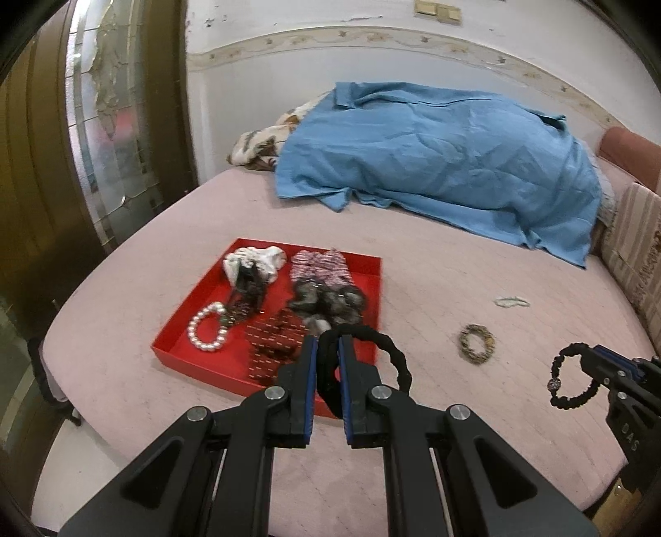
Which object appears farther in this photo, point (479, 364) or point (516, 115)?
point (516, 115)

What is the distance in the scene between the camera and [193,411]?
0.216 feet

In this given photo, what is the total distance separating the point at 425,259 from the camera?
0.436 metres

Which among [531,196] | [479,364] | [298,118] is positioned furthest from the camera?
[298,118]

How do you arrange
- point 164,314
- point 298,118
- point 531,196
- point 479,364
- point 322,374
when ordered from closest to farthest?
point 322,374, point 479,364, point 164,314, point 531,196, point 298,118

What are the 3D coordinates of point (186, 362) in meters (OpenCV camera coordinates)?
(-0.141, 0.085, 0.213)

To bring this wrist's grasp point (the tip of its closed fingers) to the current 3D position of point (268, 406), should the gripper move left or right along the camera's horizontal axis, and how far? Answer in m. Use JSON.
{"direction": "left", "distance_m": 0.019}

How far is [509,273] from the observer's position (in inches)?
16.38

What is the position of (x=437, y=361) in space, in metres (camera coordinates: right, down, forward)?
(0.130, 0.101, 0.272)

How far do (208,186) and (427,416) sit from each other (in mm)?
809

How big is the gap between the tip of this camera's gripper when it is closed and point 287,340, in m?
0.093

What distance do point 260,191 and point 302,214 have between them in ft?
0.590

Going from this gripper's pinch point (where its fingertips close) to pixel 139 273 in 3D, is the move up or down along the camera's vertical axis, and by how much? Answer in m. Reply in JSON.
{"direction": "up", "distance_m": 0.041}

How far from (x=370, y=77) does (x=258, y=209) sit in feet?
2.182

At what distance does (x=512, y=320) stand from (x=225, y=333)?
1.357ft

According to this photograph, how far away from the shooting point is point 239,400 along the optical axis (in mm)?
221

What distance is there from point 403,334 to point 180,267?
374 mm

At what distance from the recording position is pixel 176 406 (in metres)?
0.206

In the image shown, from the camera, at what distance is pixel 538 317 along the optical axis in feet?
1.063

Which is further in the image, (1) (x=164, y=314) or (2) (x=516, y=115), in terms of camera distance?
(2) (x=516, y=115)

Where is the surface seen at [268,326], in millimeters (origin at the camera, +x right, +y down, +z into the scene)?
(-58, 48, 239)

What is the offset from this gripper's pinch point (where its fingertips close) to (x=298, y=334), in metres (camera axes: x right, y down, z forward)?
(-0.027, 0.019, 0.098)

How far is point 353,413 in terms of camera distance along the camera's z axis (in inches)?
2.78

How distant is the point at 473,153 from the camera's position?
0.497 metres

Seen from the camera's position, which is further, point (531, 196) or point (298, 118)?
point (298, 118)

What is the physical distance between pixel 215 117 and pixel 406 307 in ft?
3.855

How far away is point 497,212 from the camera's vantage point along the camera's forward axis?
0.547 meters
